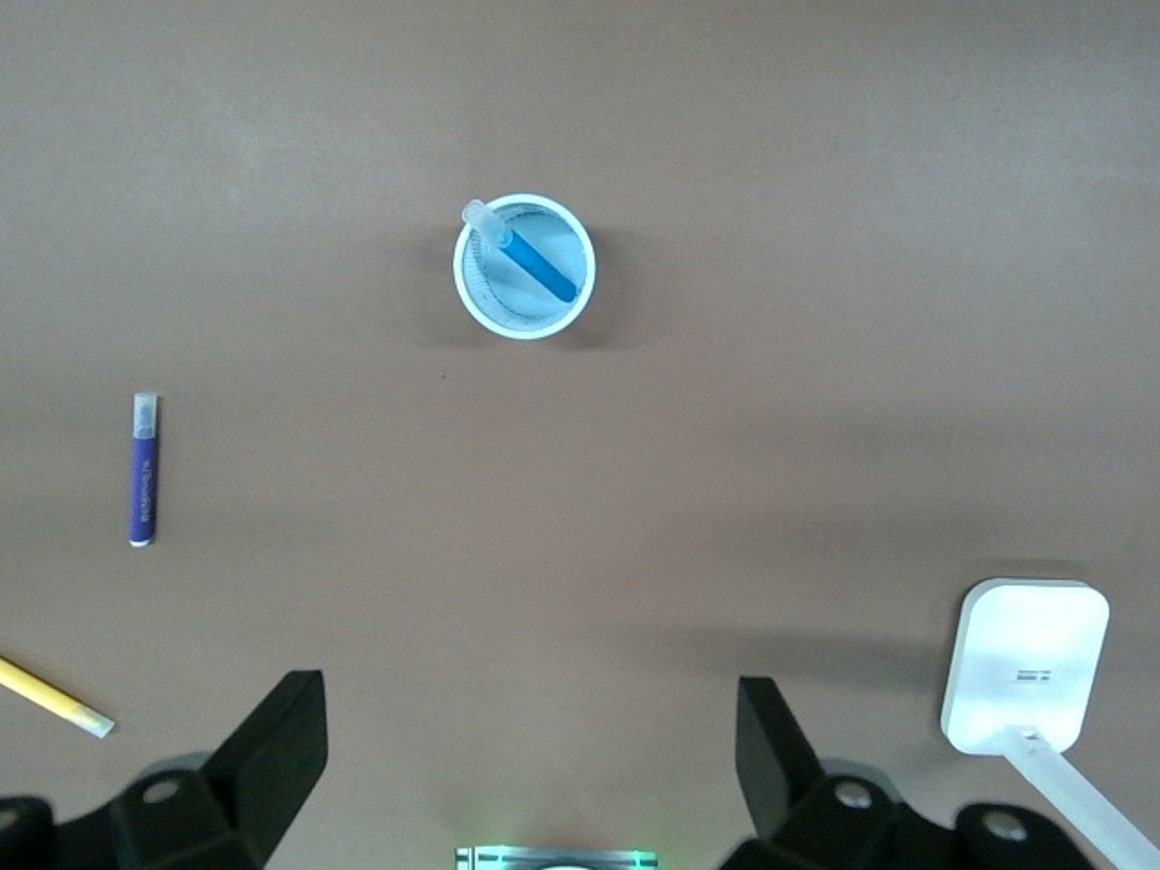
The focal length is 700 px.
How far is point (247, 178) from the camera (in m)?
0.521
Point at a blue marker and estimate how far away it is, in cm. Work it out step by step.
Pixel: (142, 493)
Edge pixels: (141, 546), (146, 394)
Apparent span = sqrt((146 - 141)^2 + (546 - 394)^2) = 152 px
True span: about 13.0 cm
Distance from the camera = focal length * true span / apparent span = 700 * 13.0 / 152 = 59.9 cm
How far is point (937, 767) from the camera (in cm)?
64.9
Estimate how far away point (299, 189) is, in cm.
52.3
